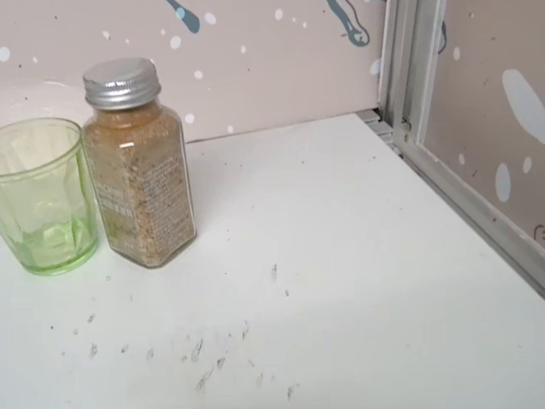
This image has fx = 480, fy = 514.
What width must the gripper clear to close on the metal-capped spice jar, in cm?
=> 5.6
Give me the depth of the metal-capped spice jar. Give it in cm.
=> 27.2
